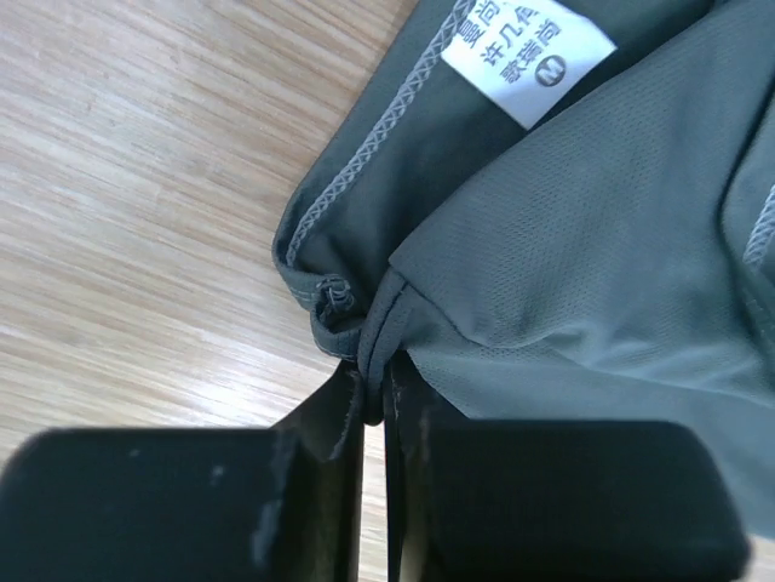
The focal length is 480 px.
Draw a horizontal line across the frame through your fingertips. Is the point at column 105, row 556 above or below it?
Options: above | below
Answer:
below
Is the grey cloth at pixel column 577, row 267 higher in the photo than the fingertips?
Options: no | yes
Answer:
yes
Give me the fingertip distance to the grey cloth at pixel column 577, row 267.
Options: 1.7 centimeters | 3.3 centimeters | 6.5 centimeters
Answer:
6.5 centimeters
